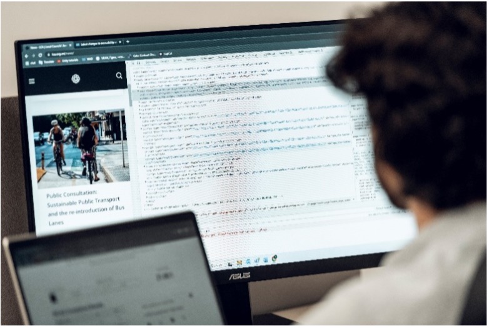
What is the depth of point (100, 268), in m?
1.352
